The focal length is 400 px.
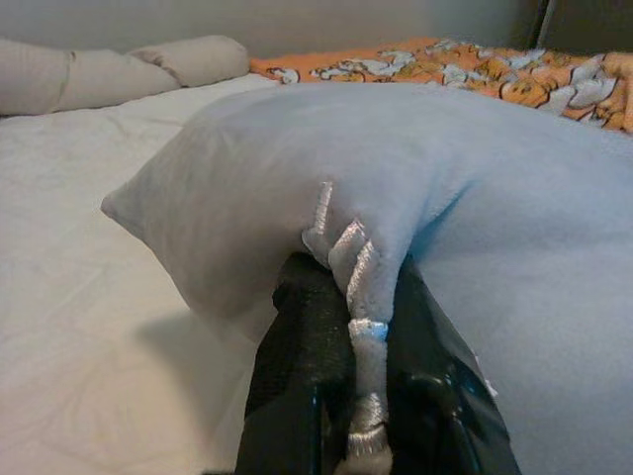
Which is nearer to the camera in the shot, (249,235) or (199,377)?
(249,235)

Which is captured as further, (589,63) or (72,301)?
(589,63)

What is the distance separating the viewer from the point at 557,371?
86 mm

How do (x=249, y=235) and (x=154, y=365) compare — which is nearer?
(x=249, y=235)

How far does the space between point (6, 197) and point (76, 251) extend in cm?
23.1

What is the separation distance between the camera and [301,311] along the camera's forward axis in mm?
67

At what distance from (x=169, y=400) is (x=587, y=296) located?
0.316m

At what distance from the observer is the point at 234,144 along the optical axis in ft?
0.496

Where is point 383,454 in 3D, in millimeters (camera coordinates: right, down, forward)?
(9, 33, 62)

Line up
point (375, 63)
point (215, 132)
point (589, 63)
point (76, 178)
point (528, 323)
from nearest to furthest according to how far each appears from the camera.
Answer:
1. point (528, 323)
2. point (215, 132)
3. point (76, 178)
4. point (589, 63)
5. point (375, 63)

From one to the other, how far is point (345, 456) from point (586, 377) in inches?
2.21

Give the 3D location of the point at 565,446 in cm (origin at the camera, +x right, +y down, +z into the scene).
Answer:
(4.9, 4.2, 8.1)

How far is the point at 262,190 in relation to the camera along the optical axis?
0.108 metres

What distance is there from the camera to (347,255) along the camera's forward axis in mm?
71

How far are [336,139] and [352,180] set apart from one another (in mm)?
27

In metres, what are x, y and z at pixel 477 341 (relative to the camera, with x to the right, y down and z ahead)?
(0.035, 0.024, 0.092)

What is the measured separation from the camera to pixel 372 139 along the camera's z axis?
0.106 m

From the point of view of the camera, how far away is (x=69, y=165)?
27.62 inches

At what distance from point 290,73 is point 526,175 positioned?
3.694 feet

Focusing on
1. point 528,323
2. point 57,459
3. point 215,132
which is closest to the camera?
point 528,323

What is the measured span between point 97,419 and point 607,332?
0.344 m

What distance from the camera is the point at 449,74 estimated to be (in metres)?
1.141

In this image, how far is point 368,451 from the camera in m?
0.062
